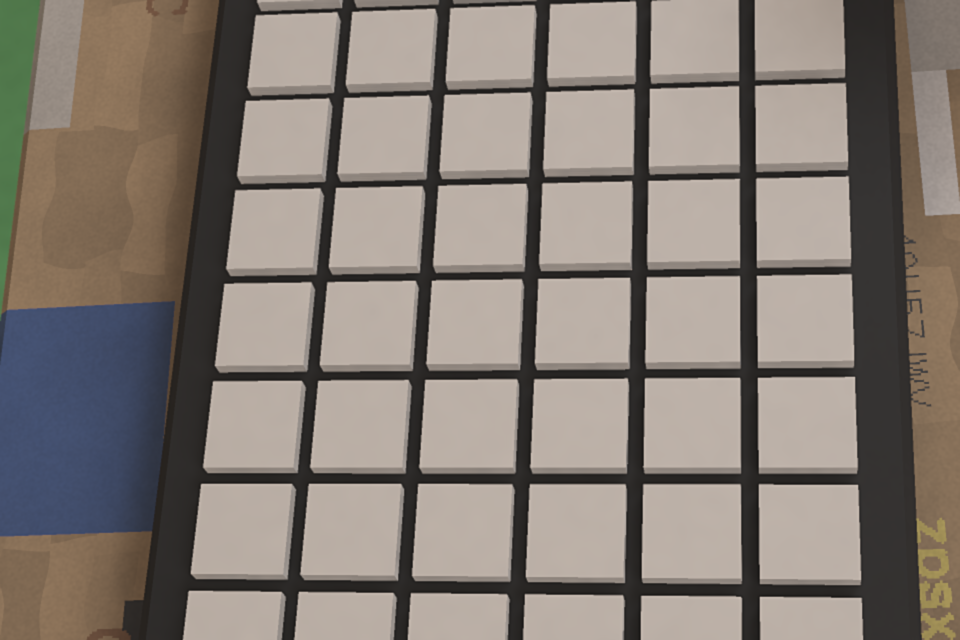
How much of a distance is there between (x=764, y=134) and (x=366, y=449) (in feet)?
0.297

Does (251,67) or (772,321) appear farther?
(251,67)

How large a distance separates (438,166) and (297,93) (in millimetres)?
32

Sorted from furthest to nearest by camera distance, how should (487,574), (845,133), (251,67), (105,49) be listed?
(105,49) > (251,67) > (845,133) > (487,574)

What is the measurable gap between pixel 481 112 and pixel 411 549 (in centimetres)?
8.3

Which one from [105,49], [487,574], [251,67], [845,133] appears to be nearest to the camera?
[487,574]

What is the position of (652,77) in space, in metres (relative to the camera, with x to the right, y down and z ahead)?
(0.032, -0.044, 0.347)

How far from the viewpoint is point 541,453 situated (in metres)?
0.319

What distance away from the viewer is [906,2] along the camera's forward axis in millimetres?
364

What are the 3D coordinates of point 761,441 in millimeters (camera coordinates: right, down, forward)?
(47, 20, 315)

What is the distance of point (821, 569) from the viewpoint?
0.999 ft

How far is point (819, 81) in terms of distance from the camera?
0.344 meters

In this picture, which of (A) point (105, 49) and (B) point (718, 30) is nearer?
(B) point (718, 30)

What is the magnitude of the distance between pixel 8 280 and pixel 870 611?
17.6 centimetres

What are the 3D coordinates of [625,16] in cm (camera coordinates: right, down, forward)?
(2.7, -5.6, 35.2)

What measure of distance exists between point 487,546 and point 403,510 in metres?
0.017

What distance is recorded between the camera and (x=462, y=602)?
1.019 feet

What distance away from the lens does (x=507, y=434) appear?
1.055 feet

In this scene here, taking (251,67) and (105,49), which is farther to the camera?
(105,49)

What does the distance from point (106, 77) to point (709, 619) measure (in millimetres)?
169

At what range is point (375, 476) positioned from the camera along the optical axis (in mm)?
325

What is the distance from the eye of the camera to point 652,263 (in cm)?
33.1

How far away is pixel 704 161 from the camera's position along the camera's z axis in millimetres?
338
